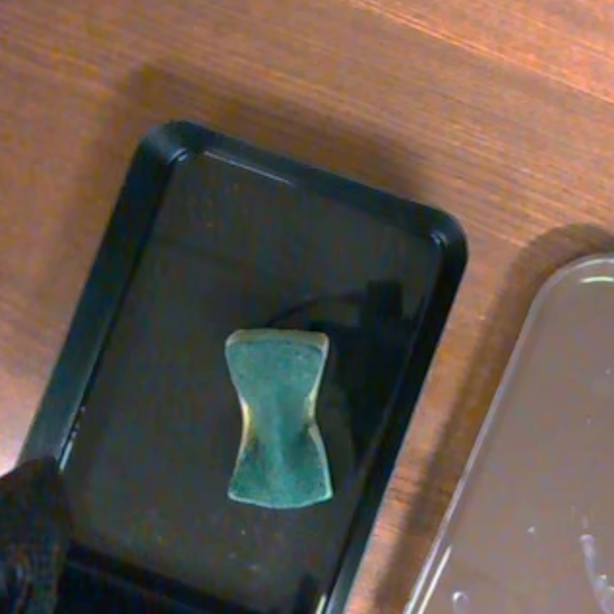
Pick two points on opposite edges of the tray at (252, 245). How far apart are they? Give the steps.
Real size ≈ 19.4 cm
Edges: (66, 345), (393, 461)
Size in pixels = √((393 − 66)² + (461 − 345)²) = 347 px
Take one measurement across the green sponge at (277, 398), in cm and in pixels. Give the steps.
Real size ≈ 9.4 cm
Edges: (276, 329), (279, 507)
Size in pixels = √((279 − 276)² + (507 − 329)²) = 178 px
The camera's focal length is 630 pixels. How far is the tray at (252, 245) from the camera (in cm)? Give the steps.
Distance from the camera = focal length × real size ÷ size in pixels = 630 × 19.4 ÷ 347 = 35.2 cm
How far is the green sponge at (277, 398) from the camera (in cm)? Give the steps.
Distance from the camera = focal length × real size ÷ size in pixels = 630 × 9.4 ÷ 178 = 33.3 cm
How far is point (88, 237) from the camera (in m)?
0.375
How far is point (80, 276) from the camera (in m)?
0.373
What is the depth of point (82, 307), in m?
0.343
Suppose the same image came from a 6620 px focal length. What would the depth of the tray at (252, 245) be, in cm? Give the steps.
Distance from the camera = focal length × real size ÷ size in pixels = 6620 × 19.4 ÷ 347 = 370.1 cm
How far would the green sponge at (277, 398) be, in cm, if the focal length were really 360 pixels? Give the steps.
Distance from the camera = focal length × real size ÷ size in pixels = 360 × 9.4 ÷ 178 = 19.0 cm
